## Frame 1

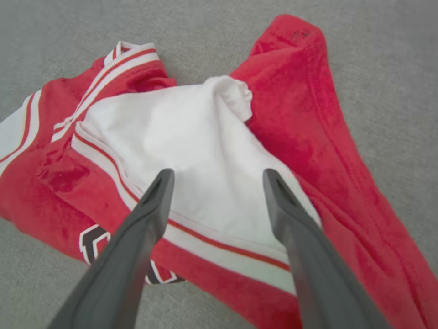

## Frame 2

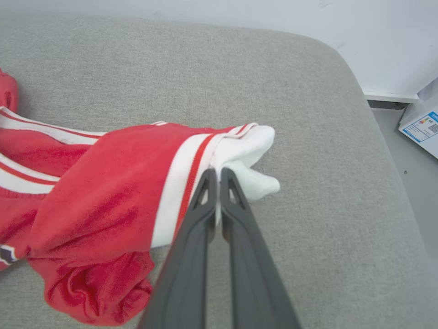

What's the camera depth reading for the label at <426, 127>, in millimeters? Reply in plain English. Depth: 676 mm.
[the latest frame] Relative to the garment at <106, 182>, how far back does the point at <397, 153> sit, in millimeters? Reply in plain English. Roughly 643 mm.
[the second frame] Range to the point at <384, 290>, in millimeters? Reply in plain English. It's 204 mm away.
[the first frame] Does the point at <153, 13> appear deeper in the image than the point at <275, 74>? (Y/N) Y
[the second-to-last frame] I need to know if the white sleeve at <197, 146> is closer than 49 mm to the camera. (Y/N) N
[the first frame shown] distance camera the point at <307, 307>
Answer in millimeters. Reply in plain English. Maybe 62 mm.
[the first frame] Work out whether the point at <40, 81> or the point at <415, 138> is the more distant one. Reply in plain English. The point at <40, 81> sits farther back.
